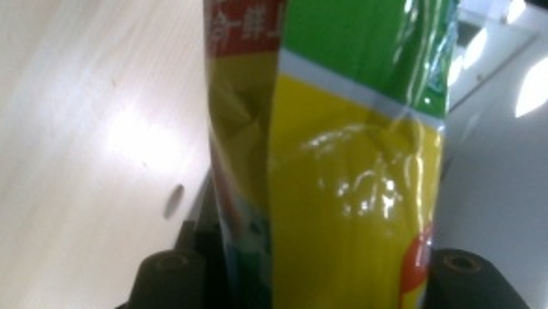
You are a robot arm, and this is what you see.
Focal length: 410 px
> How far does the spot at (x=332, y=255) lie from the point of view of this shot? Reply in plain English.
The distance from the camera to the spot at (x=332, y=255) is 60 millimetres.
> How far does the spot at (x=40, y=95) lie from the point of view of this shot? Reply in plain English.
The distance from the camera to the spot at (x=40, y=95) is 239 millimetres.
> How far does the spot at (x=498, y=92) lie from the point of view of this shot? Reply in plain English.
The distance from the camera to the spot at (x=498, y=92) is 2737 millimetres.
> How far does the spot at (x=161, y=110) lie from the point of view of this shot? Reply in plain English.
The distance from the camera to the spot at (x=161, y=110) is 413 millimetres.
> How far does the spot at (x=375, y=293) lie from the point of view of this shot? Reply in plain English.
The distance from the camera to the spot at (x=375, y=293) is 62 millimetres.
> How far does the spot at (x=520, y=19) lie from the point of view of this shot? Reply in plain English.
The distance from the camera to the spot at (x=520, y=19) is 2820 millimetres.
